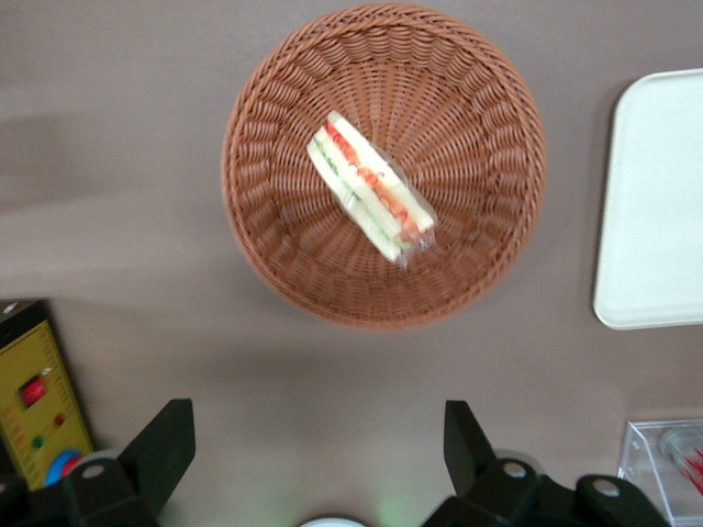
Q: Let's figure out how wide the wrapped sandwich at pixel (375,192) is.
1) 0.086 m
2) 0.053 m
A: 2
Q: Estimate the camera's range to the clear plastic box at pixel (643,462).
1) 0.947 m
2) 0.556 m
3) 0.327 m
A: 2
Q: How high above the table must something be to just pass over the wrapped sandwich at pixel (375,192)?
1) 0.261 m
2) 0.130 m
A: 2
